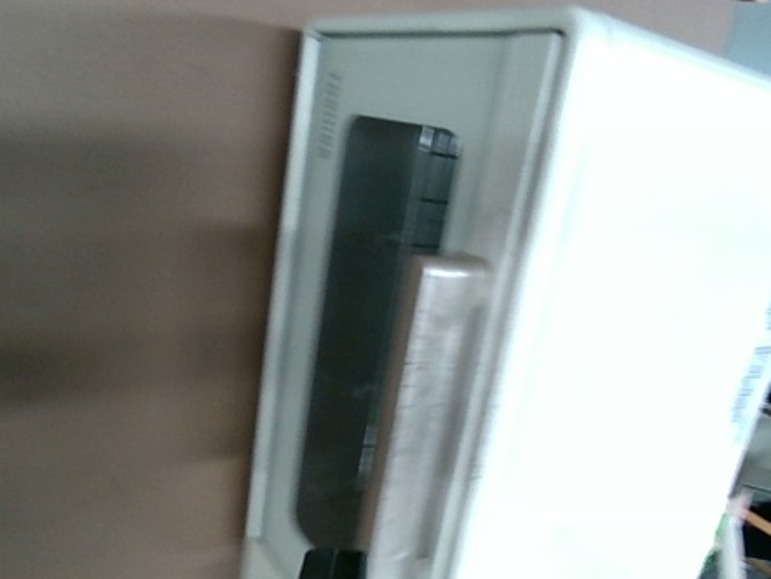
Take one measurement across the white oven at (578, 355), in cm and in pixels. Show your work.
Actual size: about 26.6 cm
Opposite edges: (277, 277), (759, 402)
Size in the image = sqrt((759 - 277)^2 + (402 - 277)^2) = 498 px
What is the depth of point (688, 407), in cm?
31.4
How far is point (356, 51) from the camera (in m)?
0.302
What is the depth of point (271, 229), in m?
0.389
